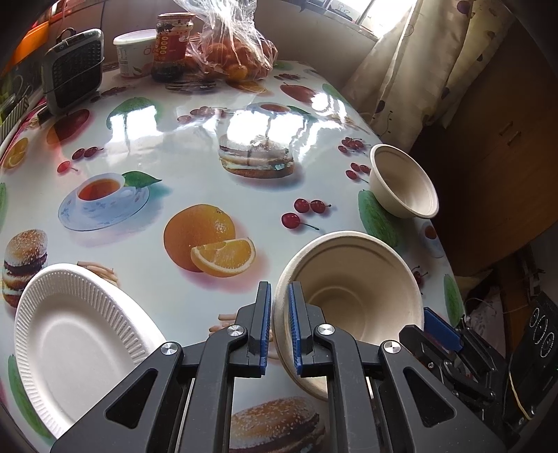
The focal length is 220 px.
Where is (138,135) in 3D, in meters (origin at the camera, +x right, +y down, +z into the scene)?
(-0.171, -0.121, 0.202)

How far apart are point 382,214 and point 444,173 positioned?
2.525 feet

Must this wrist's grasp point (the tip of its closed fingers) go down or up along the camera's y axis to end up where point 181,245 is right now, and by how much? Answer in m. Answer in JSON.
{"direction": "up", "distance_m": 0.025}

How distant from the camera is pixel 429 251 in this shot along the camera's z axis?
27.7cm

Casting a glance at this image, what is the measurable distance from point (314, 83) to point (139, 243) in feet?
1.64

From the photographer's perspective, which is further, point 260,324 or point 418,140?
point 418,140

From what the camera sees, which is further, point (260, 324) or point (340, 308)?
point (340, 308)

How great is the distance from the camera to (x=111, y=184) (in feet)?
0.54

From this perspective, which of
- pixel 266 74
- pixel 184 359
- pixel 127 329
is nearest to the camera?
pixel 184 359

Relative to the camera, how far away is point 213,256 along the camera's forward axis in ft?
0.57

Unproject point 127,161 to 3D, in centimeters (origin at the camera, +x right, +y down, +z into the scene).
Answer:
(-16.4, -7.9, 18.3)

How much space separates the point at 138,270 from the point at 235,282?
0.08 meters

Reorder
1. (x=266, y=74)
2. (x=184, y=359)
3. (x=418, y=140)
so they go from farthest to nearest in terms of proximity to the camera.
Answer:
(x=418, y=140)
(x=266, y=74)
(x=184, y=359)

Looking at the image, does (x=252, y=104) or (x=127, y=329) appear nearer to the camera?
(x=127, y=329)

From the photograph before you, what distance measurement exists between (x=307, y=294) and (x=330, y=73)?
74.4 centimetres

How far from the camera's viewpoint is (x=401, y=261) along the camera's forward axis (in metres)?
0.16

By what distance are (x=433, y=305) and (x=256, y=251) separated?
258 millimetres

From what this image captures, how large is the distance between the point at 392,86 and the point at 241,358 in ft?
2.10

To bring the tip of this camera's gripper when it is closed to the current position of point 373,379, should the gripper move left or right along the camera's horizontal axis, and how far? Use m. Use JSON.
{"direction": "right", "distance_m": 0.037}

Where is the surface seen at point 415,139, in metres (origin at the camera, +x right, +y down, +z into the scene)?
(0.397, -0.272, 0.483)

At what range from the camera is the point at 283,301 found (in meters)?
0.12

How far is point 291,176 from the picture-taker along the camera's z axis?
0.816 ft

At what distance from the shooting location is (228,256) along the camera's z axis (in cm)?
18.0

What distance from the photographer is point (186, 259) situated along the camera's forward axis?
0.543ft

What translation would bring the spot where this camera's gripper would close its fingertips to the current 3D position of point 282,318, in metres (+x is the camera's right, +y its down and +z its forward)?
(0.003, 0.014, -0.013)

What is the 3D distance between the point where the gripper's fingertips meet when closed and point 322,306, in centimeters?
6.9

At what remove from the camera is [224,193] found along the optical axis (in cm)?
20.6
